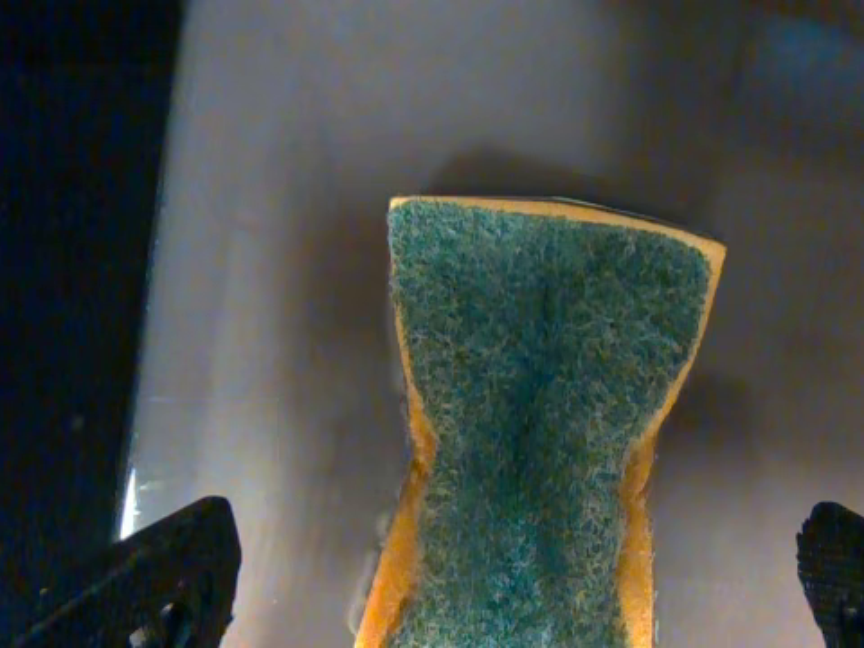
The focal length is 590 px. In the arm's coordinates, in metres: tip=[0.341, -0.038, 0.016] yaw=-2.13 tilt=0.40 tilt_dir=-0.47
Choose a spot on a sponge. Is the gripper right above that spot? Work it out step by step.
Sponge: at (553, 290)
Spot straight below the gripper: (512, 532)
Gap right in the picture ~ 0.006 m
Gap up in the picture ~ 0.039 m
Picture right, in the arm's axes = (cos(yaw), sin(yaw)) = (cos(-2.13), sin(-2.13)) = (-0.531, -0.848)
Picture up, in the arm's axes = (-sin(yaw), cos(yaw)) = (0.848, -0.531)
Move = gap right * picture right + gap up * picture up = 0.006 * (-0.531, -0.848) + 0.039 * (0.848, -0.531) = (0.030, -0.026) m
Goal = tip + move = (0.341, -0.038) + (0.030, -0.026) = (0.371, -0.064) m
Distance to move = sqrt(0.030**2 + (-0.026)**2) = 0.040 m
Lined up (within 0.02 m)? 0.040 >= 0.02, so no
